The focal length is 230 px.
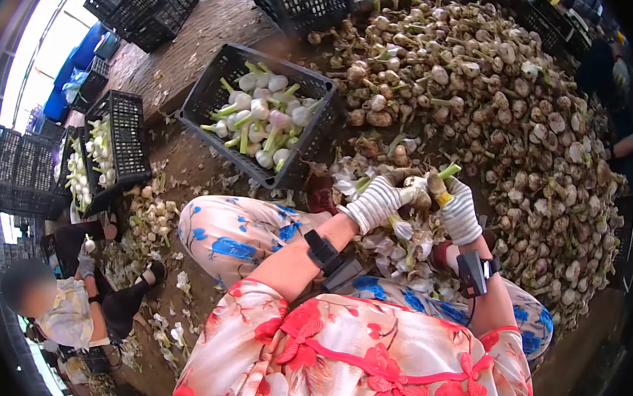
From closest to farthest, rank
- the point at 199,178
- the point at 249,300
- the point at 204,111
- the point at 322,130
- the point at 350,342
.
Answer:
the point at 350,342
the point at 249,300
the point at 322,130
the point at 204,111
the point at 199,178

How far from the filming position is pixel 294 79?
0.574 m

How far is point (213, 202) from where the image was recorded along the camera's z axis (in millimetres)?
347

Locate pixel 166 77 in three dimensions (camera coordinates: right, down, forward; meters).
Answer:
(-0.717, -0.574, 0.796)

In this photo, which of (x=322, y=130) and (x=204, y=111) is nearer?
(x=322, y=130)

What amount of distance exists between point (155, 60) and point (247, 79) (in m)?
0.825

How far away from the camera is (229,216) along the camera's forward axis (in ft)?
1.166

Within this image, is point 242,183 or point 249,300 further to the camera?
point 242,183

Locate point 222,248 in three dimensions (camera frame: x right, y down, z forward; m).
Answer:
(-0.150, 0.081, 0.335)

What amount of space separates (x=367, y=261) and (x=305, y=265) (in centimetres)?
32.9

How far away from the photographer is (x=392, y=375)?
0.527 ft

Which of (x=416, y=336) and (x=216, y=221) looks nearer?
(x=416, y=336)

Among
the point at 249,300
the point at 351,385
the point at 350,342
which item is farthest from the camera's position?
the point at 249,300

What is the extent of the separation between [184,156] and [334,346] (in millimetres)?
908

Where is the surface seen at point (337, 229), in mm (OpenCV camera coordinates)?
(31, 47, 330)

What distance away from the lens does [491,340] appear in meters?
0.210

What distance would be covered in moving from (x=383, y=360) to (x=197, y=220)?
321mm

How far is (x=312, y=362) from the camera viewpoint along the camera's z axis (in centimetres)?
16.4

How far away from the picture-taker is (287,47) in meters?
0.712

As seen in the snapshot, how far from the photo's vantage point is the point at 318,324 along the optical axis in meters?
0.205

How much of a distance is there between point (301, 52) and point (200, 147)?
0.543 metres

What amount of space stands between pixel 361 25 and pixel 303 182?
64.5cm

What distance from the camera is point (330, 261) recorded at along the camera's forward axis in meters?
0.327
